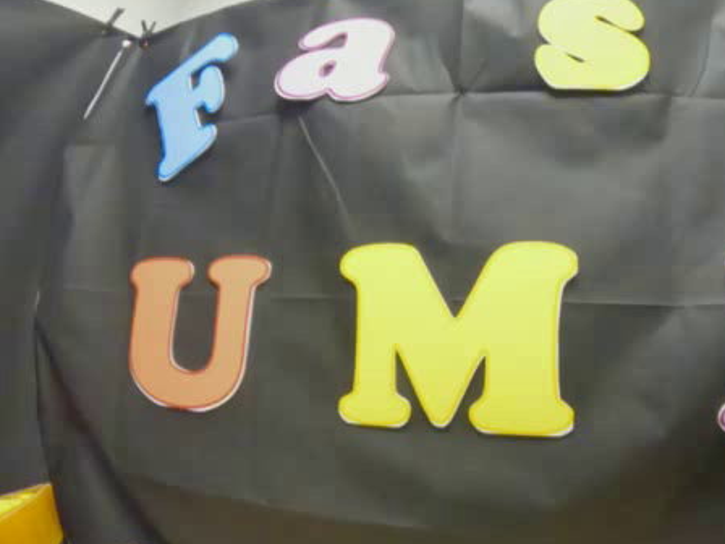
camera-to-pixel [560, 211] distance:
74.4 cm
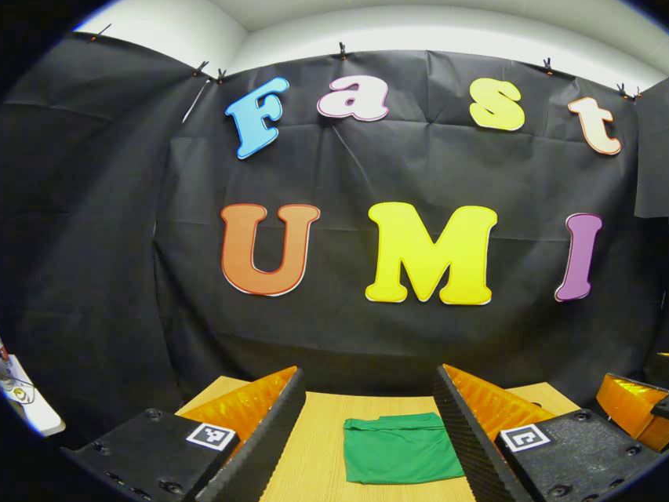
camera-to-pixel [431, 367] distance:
53.3 cm
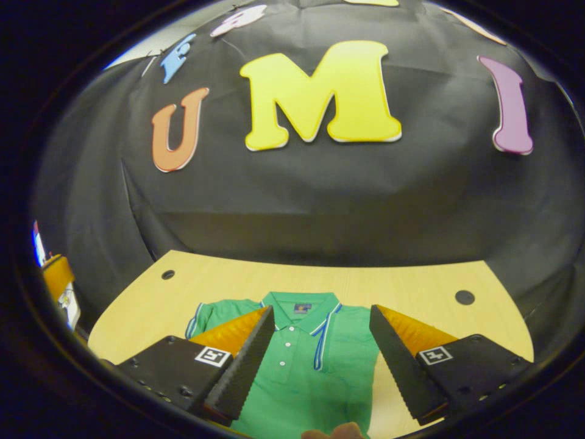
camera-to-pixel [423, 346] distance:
6.4 cm
